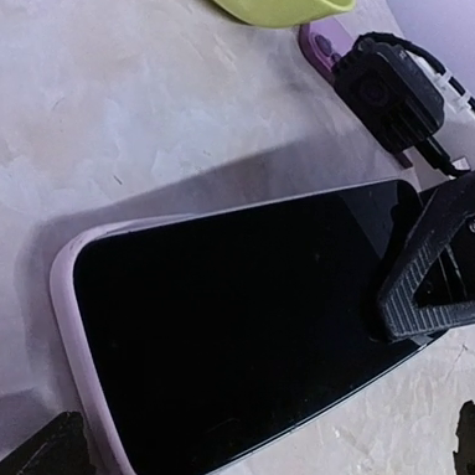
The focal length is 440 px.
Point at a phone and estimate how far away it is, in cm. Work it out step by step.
Position in the image: (228, 323)
Endpoints: (223, 214), (265, 443)
Size in the image = √((265 − 223)² + (443 − 214)²) = 233 px
True size ≈ 6.8 cm
Distance from the camera = focal length × true size ÷ size in the image = 440 × 6.8 ÷ 233 = 12.8 cm
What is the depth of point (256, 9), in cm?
18.5
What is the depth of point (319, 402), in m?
0.126
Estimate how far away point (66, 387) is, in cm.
10.0
